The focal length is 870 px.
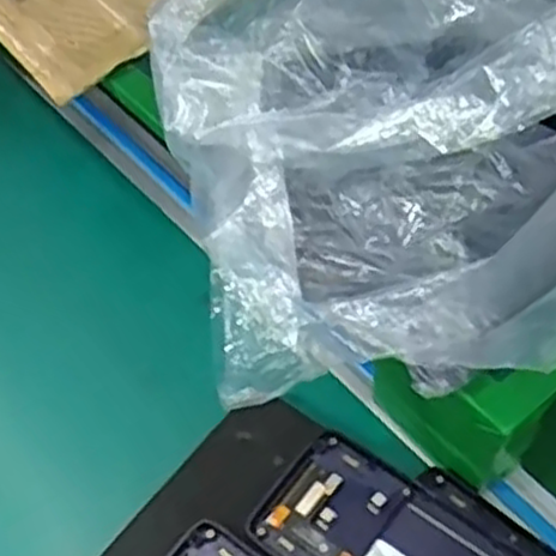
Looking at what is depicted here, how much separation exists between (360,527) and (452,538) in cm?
5.0

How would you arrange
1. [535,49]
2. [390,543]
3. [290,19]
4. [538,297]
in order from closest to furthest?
[535,49], [290,19], [538,297], [390,543]

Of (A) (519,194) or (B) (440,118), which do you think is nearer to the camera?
(B) (440,118)

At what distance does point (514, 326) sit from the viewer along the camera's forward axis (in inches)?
16.51

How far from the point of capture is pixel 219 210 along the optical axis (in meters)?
0.42

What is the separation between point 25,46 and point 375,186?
12.50 inches

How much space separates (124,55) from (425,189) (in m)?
0.26

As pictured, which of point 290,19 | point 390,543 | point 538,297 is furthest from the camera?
point 390,543

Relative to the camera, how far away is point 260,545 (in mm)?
472

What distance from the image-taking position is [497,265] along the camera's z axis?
41.3 centimetres

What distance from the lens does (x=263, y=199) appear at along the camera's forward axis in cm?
42.0

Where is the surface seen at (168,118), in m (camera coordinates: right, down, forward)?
(-0.050, -0.073, 0.401)

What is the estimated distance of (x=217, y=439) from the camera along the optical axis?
522mm

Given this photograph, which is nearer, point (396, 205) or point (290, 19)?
point (290, 19)

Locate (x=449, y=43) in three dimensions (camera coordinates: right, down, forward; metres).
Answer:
(0.067, -0.091, 0.345)

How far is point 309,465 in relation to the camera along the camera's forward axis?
0.50 m

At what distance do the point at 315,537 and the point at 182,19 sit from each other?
0.28 meters

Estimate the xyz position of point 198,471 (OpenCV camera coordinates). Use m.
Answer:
(-0.047, 0.115, 0.512)

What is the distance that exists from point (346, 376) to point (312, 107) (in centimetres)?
21.6

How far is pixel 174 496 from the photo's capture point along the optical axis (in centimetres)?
50.5

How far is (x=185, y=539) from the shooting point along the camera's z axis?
476 mm

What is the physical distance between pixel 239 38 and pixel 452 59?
0.10 m

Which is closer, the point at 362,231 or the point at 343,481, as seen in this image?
the point at 362,231
